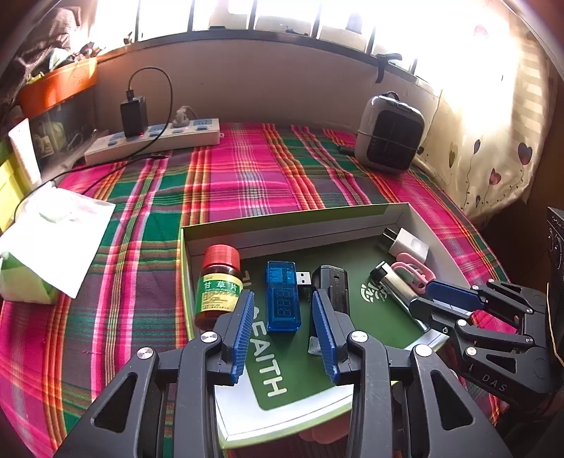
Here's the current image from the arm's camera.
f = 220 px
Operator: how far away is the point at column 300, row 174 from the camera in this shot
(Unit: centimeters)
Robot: approximately 29.5cm
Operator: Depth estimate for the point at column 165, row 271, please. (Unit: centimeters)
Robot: approximately 16.2cm
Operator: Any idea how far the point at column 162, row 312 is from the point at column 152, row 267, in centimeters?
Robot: approximately 4.3cm
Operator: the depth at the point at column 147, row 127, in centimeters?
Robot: approximately 30.3cm
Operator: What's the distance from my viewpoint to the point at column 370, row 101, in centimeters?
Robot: approximately 28.4cm
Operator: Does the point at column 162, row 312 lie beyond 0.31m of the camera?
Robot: no
